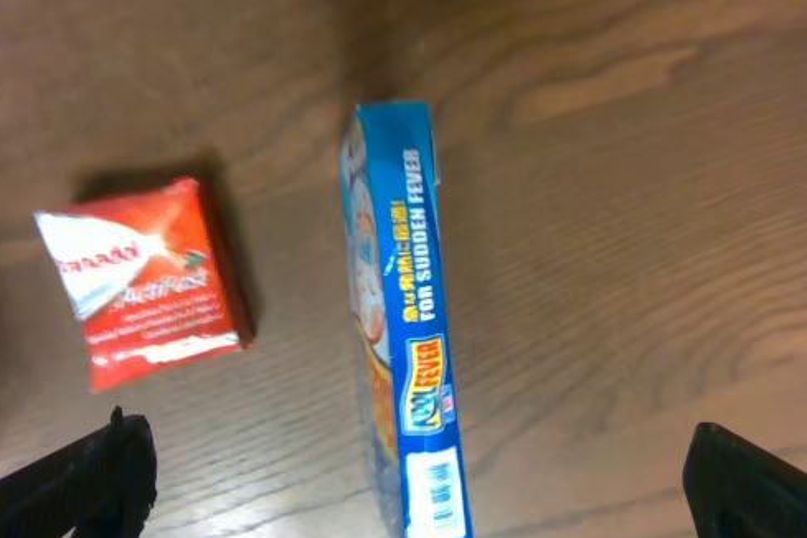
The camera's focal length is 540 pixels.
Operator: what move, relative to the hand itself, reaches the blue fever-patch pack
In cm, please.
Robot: Left: 1.1 centimetres, up: 2.4 centimetres, forward: 10.5 centimetres.
